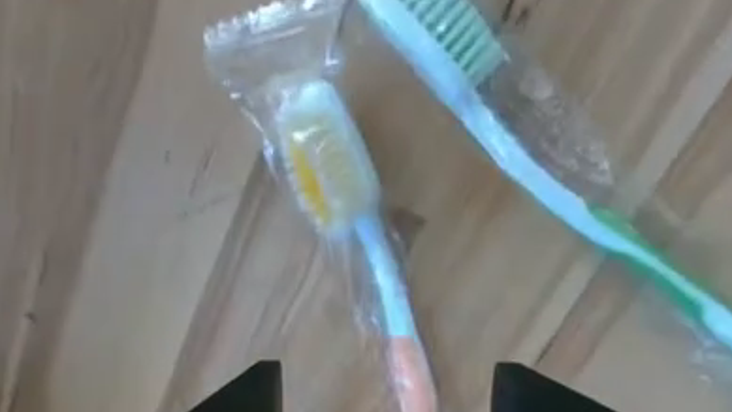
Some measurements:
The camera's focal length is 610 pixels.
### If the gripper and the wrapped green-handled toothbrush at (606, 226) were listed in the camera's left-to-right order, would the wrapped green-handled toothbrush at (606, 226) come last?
Yes

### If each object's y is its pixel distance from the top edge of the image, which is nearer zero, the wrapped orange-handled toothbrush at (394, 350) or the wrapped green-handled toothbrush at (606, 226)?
The wrapped green-handled toothbrush

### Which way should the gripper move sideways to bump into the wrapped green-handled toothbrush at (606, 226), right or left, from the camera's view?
Right

